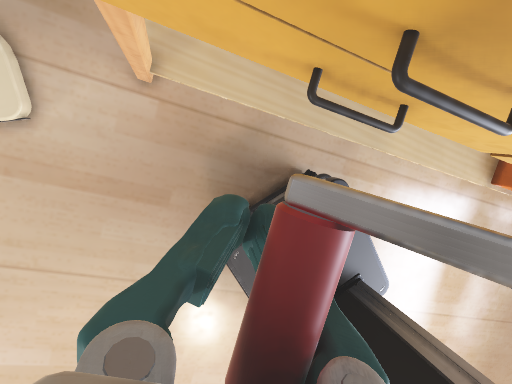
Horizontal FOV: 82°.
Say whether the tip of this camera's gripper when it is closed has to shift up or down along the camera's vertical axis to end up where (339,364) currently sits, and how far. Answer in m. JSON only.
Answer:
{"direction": "down", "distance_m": 0.030}

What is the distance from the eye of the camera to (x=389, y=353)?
25.73 inches

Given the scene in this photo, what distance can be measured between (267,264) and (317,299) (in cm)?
1.4

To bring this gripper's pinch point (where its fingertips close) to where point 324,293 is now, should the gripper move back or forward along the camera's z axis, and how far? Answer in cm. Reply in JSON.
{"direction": "back", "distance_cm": 5.6}

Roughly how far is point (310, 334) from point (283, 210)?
29mm

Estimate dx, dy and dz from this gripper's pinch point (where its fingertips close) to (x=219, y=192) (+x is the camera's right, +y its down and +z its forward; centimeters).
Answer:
(-11.7, -1.0, 84.6)

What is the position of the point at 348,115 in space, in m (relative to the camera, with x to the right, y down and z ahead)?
(0.093, -0.077, 0.295)

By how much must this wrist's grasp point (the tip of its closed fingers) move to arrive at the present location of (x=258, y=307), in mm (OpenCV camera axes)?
(5, 16, -53)

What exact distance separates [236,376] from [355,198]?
0.05 meters

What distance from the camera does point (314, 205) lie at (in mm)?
65

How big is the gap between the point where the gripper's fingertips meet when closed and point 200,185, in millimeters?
842

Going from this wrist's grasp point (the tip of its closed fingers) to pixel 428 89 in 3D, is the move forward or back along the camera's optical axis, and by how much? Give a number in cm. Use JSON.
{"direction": "forward", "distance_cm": 5.7}

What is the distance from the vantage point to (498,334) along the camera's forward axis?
1583 mm

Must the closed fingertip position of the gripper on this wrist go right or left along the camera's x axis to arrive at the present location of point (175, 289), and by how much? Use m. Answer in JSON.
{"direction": "left", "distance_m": 0.017}

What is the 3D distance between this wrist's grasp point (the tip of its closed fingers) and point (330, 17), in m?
0.14

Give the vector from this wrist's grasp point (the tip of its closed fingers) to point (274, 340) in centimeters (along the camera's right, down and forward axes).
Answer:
(0.8, 2.2, -5.6)

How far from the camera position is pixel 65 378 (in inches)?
1.56

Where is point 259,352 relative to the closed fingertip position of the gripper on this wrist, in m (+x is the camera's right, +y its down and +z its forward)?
(0.005, 0.026, -0.054)

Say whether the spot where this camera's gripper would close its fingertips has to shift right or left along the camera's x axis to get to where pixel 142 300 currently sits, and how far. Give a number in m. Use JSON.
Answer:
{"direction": "left", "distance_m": 0.023}

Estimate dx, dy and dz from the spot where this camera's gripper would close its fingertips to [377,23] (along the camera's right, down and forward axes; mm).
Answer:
(76, -111, 51)
